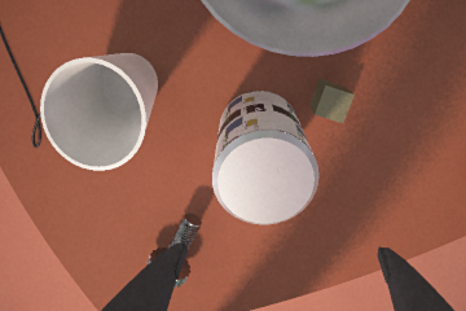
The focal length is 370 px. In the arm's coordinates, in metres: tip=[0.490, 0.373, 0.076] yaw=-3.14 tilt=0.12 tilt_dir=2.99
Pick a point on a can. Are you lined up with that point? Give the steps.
Can: at (263, 160)
Spot straight below the gripper: (267, 161)
Gap right in the image ~ -0.002 m
Gap up in the image ~ 0.001 m
Image right, in the arm's axes = (cos(yaw), sin(yaw)) = (cos(-3.14), sin(-3.14)) = (-1.000, -0.002)
Image up, in the arm's axes = (-sin(yaw), cos(yaw)) = (0.002, -1.000)
Move = gap right * image right + gap up * image up = -0.002 * (-1.000, -0.002) + 0.001 * (0.002, -1.000) = (0.002, -0.001) m
Target = tip + move = (0.490, 0.373) + (0.002, -0.001) = (0.492, 0.372) m
Distance to move = sqrt(0.002**2 + (-0.001)**2) = 0.002 m
Lined up (within 0.02 m)? 0.002 < 0.02, so yes
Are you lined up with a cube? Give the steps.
Cube: at (330, 101)
Spot straight below the gripper: (267, 161)
Gap right in the image ~ 0.061 m
Gap up in the image ~ 0.017 m
Image right, in the arm's axes = (cos(yaw), sin(yaw)) = (cos(-3.14), sin(-3.14)) = (-1.000, -0.002)
Image up, in the arm's axes = (-sin(yaw), cos(yaw)) = (0.002, -1.000)
Move = gap right * image right + gap up * image up = 0.061 * (-1.000, -0.002) + 0.017 * (0.002, -1.000) = (-0.061, -0.017) m
Target = tip + move = (0.490, 0.373) + (-0.061, -0.017) = (0.429, 0.356) m
Distance to move = sqrt((-0.061)**2 + (-0.017)**2) = 0.063 m
Lined up (within 0.02 m)? 0.063 >= 0.02, so no
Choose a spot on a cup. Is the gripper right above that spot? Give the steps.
Cup: at (99, 109)
Spot straight below the gripper: (267, 161)
Gap right in the image ~ -0.145 m
Gap up in the image ~ 0.013 m
Image right, in the arm's axes = (cos(yaw), sin(yaw)) = (cos(-3.14), sin(-3.14)) = (-1.000, -0.002)
Image up, in the arm's axes = (-sin(yaw), cos(yaw)) = (0.002, -1.000)
Move = gap right * image right + gap up * image up = -0.145 * (-1.000, -0.002) + 0.013 * (0.002, -1.000) = (0.145, -0.013) m
Target = tip + move = (0.490, 0.373) + (0.145, -0.013) = (0.635, 0.360) m
Distance to move = sqrt(0.145**2 + (-0.013)**2) = 0.146 m
Lined up (within 0.02 m)? 0.146 >= 0.02, so no
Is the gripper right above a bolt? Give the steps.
Bolt: at (181, 235)
Spot straight below the gripper: (267, 161)
Gap right in the image ~ -0.079 m
Gap up in the image ~ -0.116 m
Image right, in the arm's axes = (cos(yaw), sin(yaw)) = (cos(-3.14), sin(-3.14)) = (-1.000, -0.002)
Image up, in the arm's axes = (-sin(yaw), cos(yaw)) = (0.002, -1.000)
Move = gap right * image right + gap up * image up = -0.079 * (-1.000, -0.002) + (-0.116) * (0.002, -1.000) = (0.079, 0.116) m
Target = tip + move = (0.490, 0.373) + (0.079, 0.116) = (0.569, 0.489) m
Distance to move = sqrt(0.079**2 + 0.116**2) = 0.140 m
Lined up (within 0.02 m)? 0.140 >= 0.02, so no
